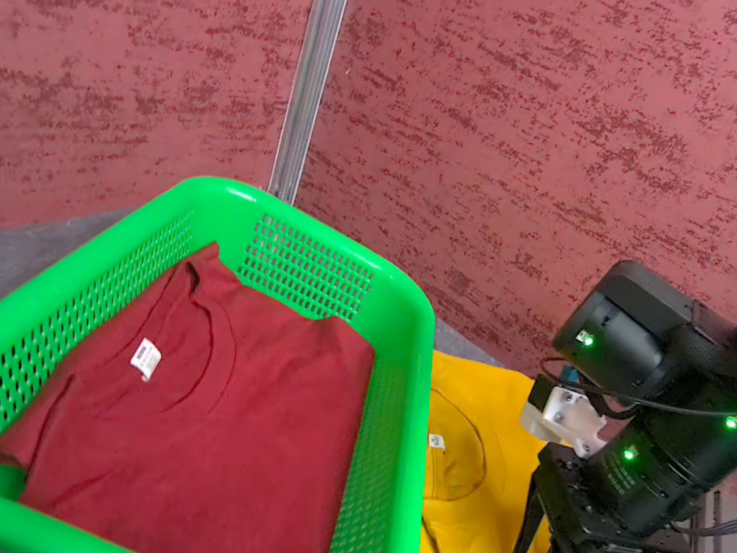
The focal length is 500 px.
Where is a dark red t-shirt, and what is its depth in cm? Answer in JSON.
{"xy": [195, 464], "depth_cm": 34.8}
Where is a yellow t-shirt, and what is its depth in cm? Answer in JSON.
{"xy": [485, 451], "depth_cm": 49.7}
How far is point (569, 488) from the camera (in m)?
0.332
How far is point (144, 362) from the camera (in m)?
0.379
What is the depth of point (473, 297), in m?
0.728
